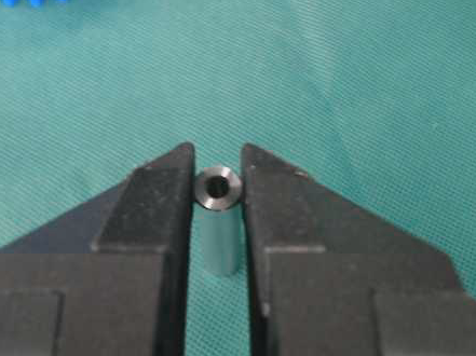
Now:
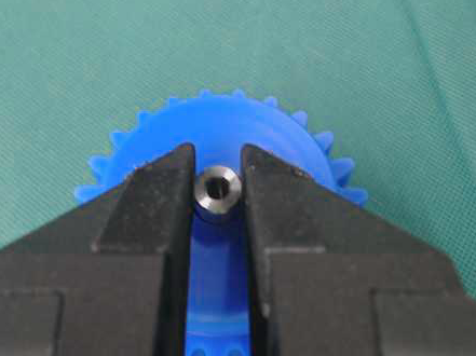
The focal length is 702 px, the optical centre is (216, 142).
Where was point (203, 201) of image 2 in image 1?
moved
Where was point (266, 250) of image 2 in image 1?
on the gripper
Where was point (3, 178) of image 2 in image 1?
out of view
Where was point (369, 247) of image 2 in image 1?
on the gripper
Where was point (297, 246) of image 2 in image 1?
on the gripper
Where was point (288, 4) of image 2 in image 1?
out of view
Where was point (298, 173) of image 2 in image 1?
on the gripper
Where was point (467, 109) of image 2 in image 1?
out of view
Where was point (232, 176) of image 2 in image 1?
moved
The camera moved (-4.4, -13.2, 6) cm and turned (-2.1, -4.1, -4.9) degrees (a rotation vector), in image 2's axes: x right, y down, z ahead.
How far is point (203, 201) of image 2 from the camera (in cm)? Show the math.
In image 1: it moved, so can't triangulate
Estimated depth ≈ 14.4 cm
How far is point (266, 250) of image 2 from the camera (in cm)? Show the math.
In image 1: it moves with the camera, so can't triangulate
Estimated depth ≈ 10.2 cm
